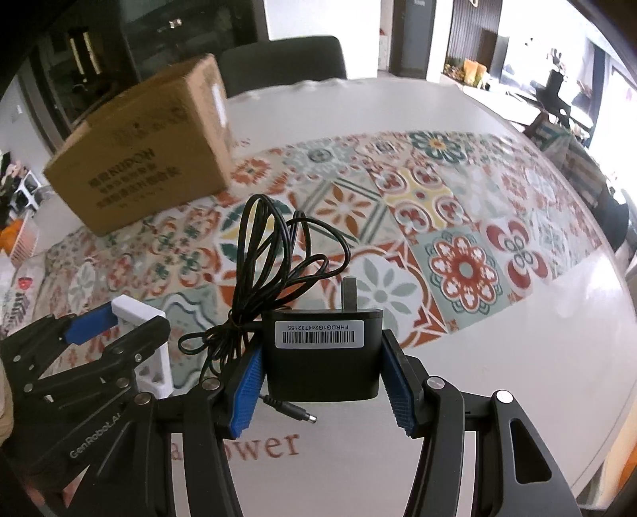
(1) Where in the image do you see a black power adapter, and how far from the camera (in millimetres)?
Solution: x=323, y=358, 99 mm
(2) At which pixel can you see any box, and how far away, in millimetres?
Solution: x=147, y=155, 185 mm
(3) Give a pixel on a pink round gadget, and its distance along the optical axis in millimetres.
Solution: This image doesn't seem to have a pink round gadget in it.
